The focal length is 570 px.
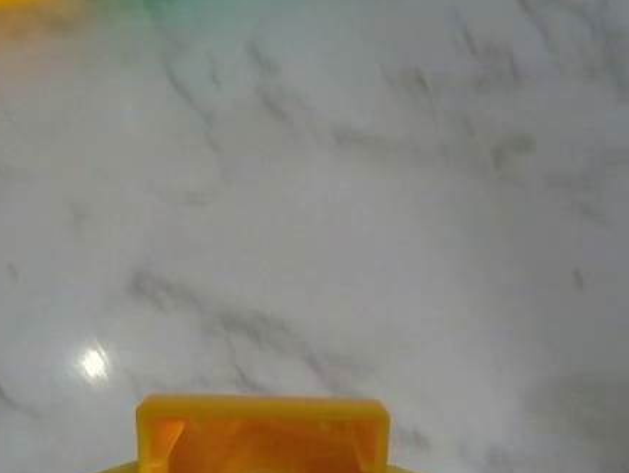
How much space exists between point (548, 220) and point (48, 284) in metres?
0.192

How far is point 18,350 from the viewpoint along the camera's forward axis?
0.720 ft

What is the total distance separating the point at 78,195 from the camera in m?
0.230

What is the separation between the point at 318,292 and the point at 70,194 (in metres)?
0.113

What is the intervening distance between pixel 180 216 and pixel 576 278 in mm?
144

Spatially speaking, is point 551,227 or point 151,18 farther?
point 151,18

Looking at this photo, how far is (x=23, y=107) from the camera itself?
0.799ft

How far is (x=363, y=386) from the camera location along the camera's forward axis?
19.8cm

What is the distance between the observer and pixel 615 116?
0.681ft

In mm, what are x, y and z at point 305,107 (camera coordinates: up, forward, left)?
(49, 224, 4)

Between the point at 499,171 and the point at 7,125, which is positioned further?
the point at 7,125

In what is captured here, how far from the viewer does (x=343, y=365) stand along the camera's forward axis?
201mm

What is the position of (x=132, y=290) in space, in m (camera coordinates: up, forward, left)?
(-0.021, 0.218, 0.072)

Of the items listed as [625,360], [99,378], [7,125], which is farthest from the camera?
[7,125]

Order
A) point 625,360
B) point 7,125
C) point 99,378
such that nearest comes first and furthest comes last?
point 625,360, point 99,378, point 7,125

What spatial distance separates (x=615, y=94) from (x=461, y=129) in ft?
0.169

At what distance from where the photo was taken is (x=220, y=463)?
0.074 m

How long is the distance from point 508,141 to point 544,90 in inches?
0.87

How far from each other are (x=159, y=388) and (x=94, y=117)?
11.7 cm

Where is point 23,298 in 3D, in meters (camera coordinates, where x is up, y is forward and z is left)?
(-0.026, 0.224, 0.121)

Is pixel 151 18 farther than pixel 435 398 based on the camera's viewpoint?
Yes

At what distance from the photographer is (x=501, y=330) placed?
0.197 meters

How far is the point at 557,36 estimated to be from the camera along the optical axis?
0.217 metres
